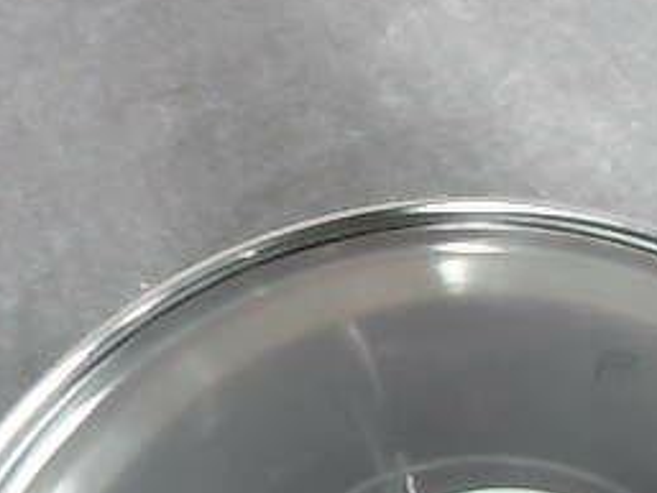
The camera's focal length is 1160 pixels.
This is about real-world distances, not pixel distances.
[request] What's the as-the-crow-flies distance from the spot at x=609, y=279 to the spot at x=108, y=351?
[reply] 7.6 cm.
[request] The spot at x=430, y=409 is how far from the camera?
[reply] 18.4 cm.
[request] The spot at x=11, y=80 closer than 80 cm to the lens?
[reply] Yep.
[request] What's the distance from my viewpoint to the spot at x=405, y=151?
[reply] 36.3 cm.
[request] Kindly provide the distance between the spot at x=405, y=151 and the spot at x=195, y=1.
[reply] 8.6 cm.
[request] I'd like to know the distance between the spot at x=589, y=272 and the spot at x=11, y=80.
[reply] 25.1 cm.
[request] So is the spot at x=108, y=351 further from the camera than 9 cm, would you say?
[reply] Yep.
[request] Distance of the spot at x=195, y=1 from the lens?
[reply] 39.5 cm.
